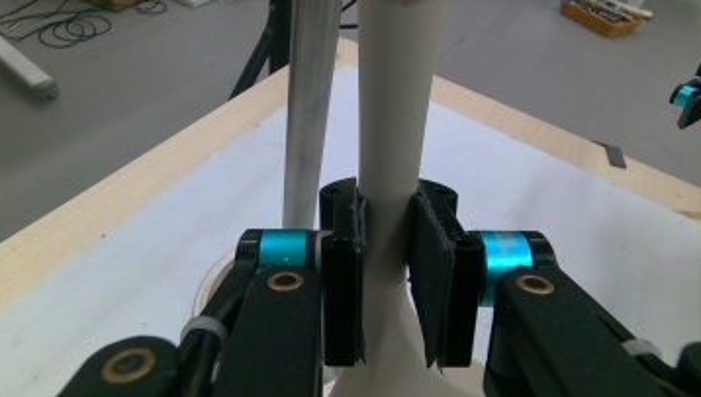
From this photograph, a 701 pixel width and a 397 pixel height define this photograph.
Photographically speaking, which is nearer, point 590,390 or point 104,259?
point 590,390

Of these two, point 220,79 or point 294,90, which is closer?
point 294,90

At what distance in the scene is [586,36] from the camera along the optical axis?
2.497 metres

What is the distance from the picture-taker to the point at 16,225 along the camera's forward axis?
1.049 metres

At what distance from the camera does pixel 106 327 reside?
307 millimetres

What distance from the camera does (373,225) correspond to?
0.096 meters

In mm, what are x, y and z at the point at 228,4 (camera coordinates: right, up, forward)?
(-598, 947, 2048)

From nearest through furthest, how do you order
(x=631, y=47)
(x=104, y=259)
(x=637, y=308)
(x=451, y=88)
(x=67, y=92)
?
(x=104, y=259) < (x=637, y=308) < (x=451, y=88) < (x=67, y=92) < (x=631, y=47)

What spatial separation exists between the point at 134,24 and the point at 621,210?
1963 mm

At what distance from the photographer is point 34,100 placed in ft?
4.523

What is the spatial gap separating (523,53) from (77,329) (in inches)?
93.02

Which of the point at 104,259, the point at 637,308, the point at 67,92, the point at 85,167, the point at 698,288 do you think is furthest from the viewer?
the point at 67,92

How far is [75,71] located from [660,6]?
371.6 centimetres

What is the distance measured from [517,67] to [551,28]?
64.1cm

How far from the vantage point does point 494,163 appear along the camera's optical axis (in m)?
0.509

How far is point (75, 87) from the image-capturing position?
145.7cm

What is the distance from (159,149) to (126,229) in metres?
0.113

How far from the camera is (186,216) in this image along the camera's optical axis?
387 mm

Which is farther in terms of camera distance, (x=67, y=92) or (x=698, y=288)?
(x=67, y=92)

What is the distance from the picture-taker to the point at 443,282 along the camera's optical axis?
0.076m

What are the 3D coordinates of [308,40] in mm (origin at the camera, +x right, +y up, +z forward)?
(-17, 64, 169)

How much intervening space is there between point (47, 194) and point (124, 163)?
8.28 inches

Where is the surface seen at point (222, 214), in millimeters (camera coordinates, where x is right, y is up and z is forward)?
(-120, -15, 396)
